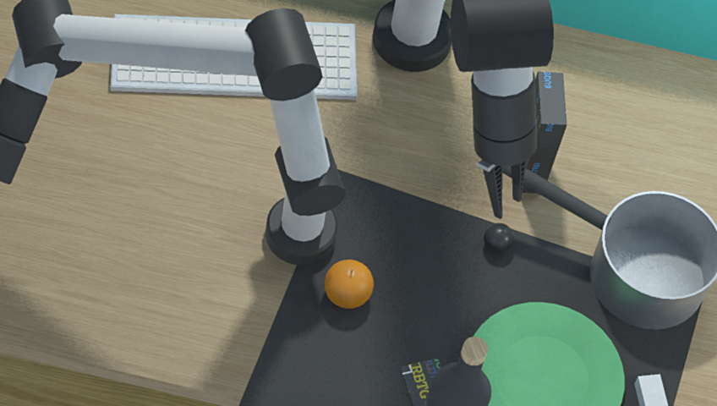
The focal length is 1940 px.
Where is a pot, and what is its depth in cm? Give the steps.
Location: (645, 254)
Endpoints: (606, 308), (625, 199)
Span in the image = √((625 - 606)² + (308 - 199)²) = 111 px
True span ≈ 15.4 cm
Distance from the camera = focal length × true span / span in the image = 1940 × 15.4 / 111 = 269.2 cm
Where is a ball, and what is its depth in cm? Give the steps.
Location: (499, 238)
Endpoints: (485, 231), (512, 244)
Span in the image = √((512 - 485)² + (244 - 231)²) = 30 px
True span ≈ 4.1 cm
Distance from the camera = focal length × true span / span in the image = 1940 × 4.1 / 30 = 265.1 cm
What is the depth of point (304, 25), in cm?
231.2
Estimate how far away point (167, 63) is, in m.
2.36
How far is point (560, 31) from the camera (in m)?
2.94
